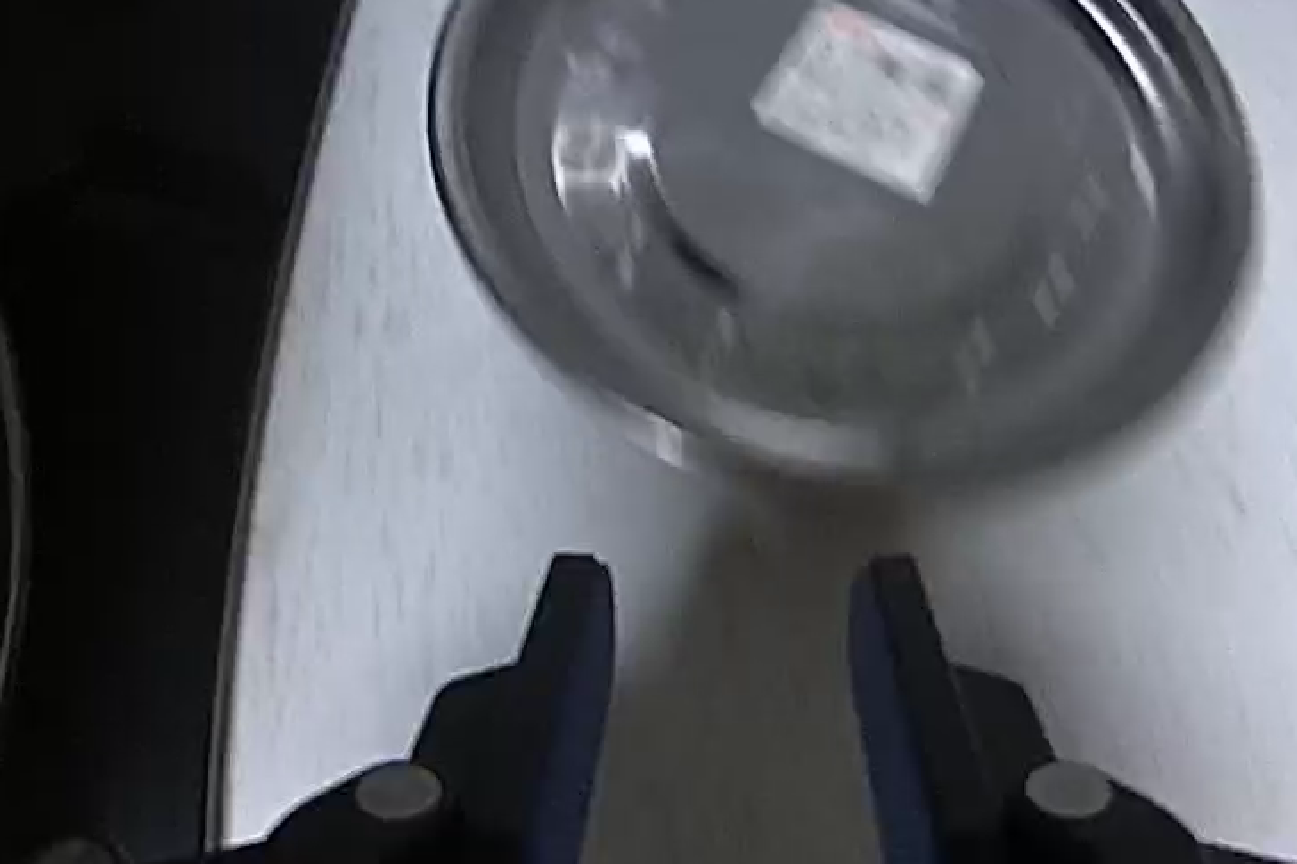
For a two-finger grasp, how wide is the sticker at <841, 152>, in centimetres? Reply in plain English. From the image, the width of the sticker at <841, 152> is estimated at 4cm.
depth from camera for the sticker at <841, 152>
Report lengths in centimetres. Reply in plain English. From where the picture was taken, the sticker at <841, 152> is about 23cm away.
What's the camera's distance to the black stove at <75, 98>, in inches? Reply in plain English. In camera coordinates, the black stove at <75, 98> has a depth of 8in.
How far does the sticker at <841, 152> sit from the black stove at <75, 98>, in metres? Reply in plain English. The direct distance between the black stove at <75, 98> and the sticker at <841, 152> works out to 0.17m.
